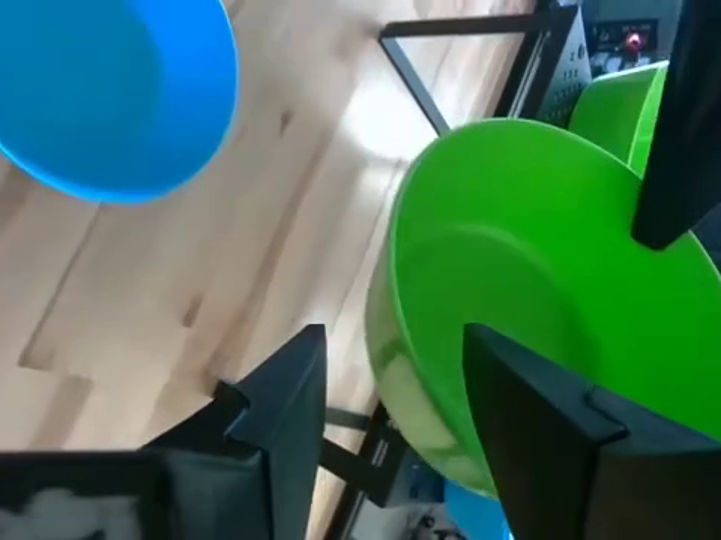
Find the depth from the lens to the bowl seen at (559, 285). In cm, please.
Around 18.5 cm
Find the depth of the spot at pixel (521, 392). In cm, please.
Around 7.9 cm
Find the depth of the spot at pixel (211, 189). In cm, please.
Around 30.3 cm
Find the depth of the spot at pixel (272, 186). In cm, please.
Around 34.3 cm
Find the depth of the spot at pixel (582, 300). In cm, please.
Around 18.3 cm
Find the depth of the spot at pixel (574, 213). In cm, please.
Around 17.5 cm
